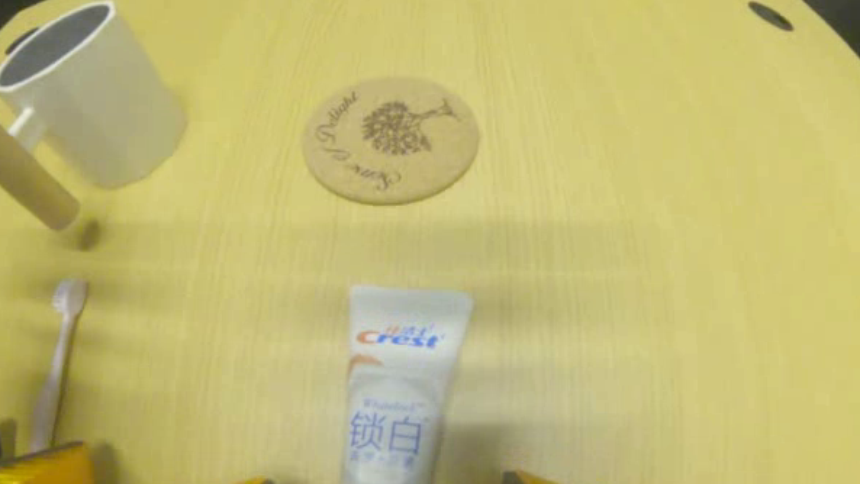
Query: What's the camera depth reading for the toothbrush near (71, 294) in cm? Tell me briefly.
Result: 19.6 cm from the camera.
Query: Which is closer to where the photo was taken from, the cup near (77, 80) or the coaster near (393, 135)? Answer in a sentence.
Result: It's the cup.
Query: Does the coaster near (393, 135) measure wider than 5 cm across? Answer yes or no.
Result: Yes
